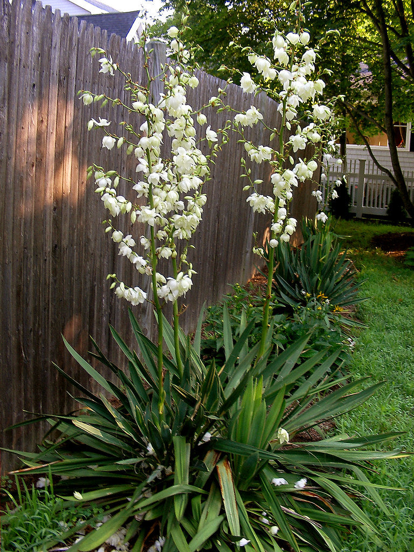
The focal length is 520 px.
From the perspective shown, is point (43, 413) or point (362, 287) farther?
point (362, 287)

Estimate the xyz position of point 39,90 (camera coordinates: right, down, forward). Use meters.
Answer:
(-0.83, -0.91, 2.57)

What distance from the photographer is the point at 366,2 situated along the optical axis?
8.91 meters

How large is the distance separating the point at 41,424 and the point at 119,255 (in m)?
1.16

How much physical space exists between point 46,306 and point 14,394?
0.48m

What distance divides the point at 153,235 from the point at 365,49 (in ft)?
30.3

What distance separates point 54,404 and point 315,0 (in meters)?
7.59

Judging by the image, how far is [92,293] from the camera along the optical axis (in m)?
3.21

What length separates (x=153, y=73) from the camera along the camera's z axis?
3541 mm

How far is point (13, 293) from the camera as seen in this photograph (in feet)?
8.38

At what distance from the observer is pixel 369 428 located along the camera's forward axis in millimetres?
3367

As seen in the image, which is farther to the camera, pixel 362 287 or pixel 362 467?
pixel 362 287

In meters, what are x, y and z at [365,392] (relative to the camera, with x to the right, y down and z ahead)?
(0.90, 0.66, 2.95)

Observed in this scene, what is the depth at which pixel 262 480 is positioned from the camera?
2318 mm

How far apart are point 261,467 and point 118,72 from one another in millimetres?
2429

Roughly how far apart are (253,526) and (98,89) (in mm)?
2474

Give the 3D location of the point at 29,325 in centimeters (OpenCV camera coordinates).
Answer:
(-91, 25, 268)

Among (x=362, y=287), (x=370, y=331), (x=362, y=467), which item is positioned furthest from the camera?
(x=362, y=287)

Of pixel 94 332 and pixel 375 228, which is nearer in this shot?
pixel 94 332

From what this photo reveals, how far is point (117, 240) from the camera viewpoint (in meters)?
2.29

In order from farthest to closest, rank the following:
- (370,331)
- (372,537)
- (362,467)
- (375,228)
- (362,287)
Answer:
(375,228)
(362,287)
(370,331)
(362,467)
(372,537)

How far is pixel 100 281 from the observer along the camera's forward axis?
129 inches

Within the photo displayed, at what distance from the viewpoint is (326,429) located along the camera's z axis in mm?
3395
